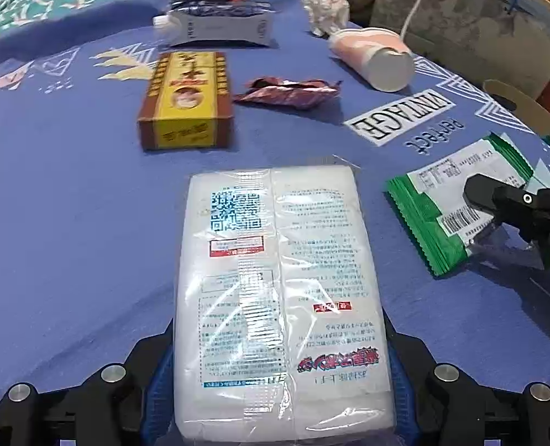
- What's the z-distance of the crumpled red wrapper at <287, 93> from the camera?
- ~9.6 inches
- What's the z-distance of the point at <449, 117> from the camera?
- ~11.9 inches
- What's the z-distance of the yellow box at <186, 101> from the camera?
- ~8.0 inches
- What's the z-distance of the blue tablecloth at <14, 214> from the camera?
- ~6.2 inches
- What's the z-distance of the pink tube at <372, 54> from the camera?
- ~11.1 inches
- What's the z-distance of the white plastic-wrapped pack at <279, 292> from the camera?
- ~3.8 inches
